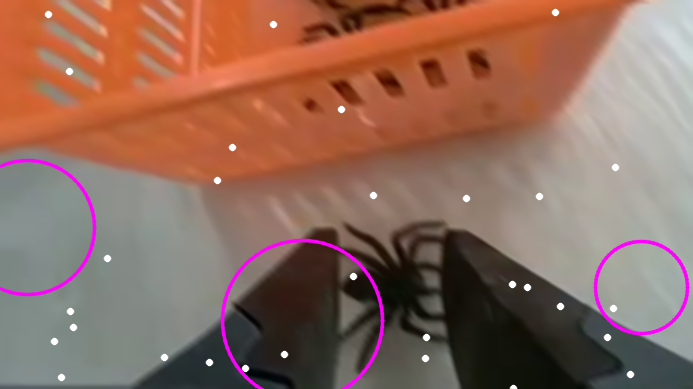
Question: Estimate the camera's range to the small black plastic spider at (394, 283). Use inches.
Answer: 4.9 inches

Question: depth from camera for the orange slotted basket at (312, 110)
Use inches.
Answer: 4.0 inches

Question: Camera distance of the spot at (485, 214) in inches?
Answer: 4.9 inches

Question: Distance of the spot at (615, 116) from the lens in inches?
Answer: 4.9 inches

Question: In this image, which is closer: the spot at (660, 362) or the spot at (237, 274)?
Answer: The spot at (660, 362)

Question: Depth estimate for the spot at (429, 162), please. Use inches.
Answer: 5.2 inches

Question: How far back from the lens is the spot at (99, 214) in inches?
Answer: 6.1 inches

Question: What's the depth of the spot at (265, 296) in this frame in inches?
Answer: 3.1 inches

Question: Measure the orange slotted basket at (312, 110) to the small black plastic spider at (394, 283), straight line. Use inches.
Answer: 1.7 inches

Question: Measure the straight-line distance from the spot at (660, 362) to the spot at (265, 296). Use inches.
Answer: 1.8 inches

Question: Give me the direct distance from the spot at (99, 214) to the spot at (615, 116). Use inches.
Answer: 4.9 inches

